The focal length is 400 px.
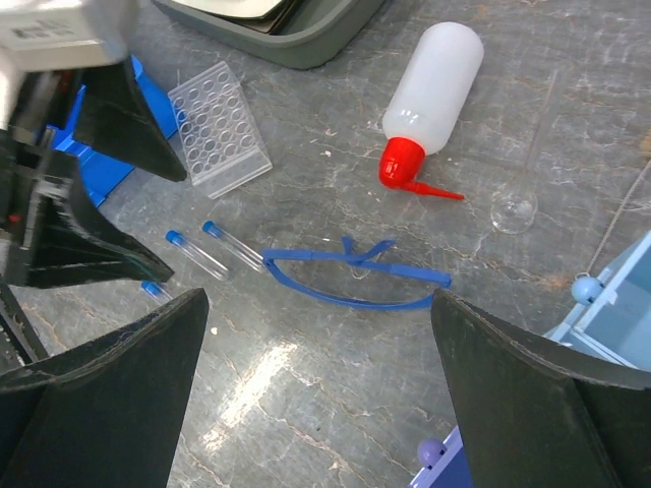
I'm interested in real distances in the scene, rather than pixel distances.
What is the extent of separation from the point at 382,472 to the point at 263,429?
0.101 m

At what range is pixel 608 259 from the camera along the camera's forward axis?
295 millimetres

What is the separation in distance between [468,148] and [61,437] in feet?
1.176

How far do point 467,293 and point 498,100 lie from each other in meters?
0.184

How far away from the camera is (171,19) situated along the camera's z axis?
544mm

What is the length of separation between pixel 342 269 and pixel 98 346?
0.271 meters

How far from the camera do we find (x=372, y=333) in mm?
329

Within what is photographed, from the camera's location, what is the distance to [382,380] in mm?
315

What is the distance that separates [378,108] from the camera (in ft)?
1.306

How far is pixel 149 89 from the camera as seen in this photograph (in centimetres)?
41.4

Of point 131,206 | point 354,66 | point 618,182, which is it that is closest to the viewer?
point 618,182

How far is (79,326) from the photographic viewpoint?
0.419m

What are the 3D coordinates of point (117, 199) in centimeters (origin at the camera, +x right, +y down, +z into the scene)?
(-24.1, -5.3, 46.3)

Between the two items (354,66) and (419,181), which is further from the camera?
(354,66)

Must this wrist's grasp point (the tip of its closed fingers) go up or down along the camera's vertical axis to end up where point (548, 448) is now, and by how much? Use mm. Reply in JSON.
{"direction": "down", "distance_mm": 18}

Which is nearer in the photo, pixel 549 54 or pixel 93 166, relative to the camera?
pixel 549 54

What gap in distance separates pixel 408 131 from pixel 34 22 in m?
0.255

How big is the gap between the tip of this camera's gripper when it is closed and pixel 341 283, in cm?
20.3

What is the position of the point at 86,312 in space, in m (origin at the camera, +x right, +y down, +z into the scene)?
(-0.254, 0.073, 0.423)

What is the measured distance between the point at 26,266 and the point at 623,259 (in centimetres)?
33.5

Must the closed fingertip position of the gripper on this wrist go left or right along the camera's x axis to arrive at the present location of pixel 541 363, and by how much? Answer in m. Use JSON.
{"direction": "right", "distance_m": 0.046}

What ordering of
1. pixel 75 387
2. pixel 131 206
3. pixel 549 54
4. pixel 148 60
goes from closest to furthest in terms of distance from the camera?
pixel 75 387 < pixel 549 54 < pixel 131 206 < pixel 148 60

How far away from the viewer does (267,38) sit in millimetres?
387

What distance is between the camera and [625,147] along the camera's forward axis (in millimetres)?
318

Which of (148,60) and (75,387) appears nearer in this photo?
(75,387)

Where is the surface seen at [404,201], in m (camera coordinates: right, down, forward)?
(0.073, -0.039, 0.358)

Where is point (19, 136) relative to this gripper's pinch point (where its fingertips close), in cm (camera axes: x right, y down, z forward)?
(-12.7, -6.7, 1.8)
